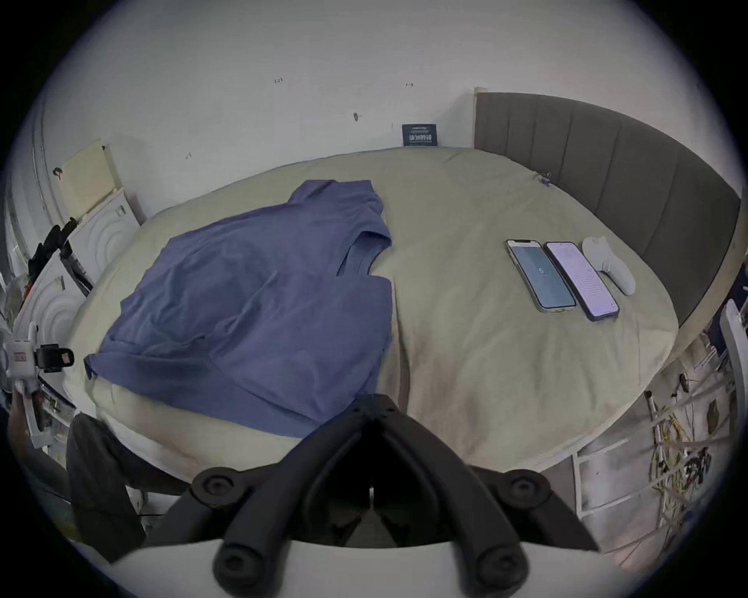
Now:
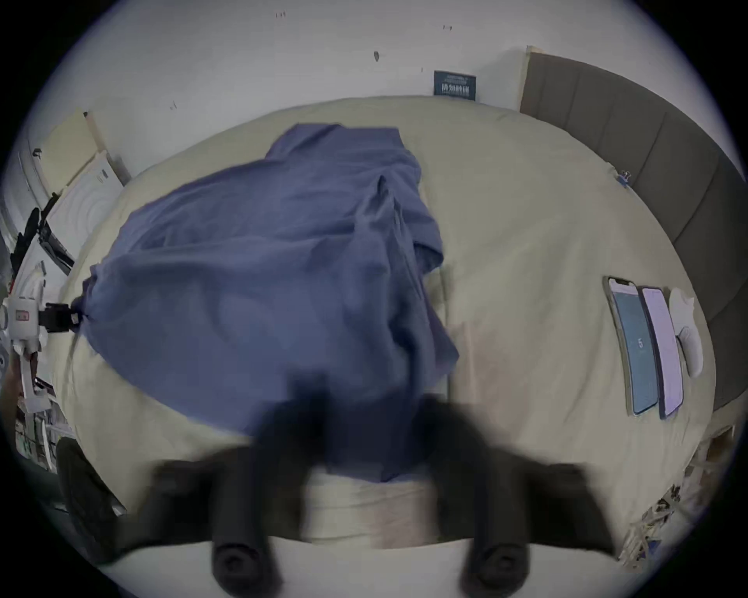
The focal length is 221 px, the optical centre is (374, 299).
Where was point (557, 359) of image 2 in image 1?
[457, 281]
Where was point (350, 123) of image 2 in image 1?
[341, 179]
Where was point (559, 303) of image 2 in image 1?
[459, 257]
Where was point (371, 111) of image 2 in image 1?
[352, 166]
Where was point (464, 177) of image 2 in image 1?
[407, 206]
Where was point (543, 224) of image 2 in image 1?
[455, 222]
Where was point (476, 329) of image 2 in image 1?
[404, 270]
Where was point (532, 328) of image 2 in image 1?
[438, 268]
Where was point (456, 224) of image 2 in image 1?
[398, 229]
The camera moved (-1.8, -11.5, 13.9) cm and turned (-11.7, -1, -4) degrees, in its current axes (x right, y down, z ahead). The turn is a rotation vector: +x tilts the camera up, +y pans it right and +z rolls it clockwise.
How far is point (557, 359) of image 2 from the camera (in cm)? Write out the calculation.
Match in image 1: (457, 281)
Lens distortion: too large to triangulate
Estimated depth ≈ 12.1 cm
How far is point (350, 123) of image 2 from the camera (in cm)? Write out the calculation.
Match in image 1: (341, 179)
Lens distortion: too large to triangulate
Estimated depth ≈ 37.0 cm
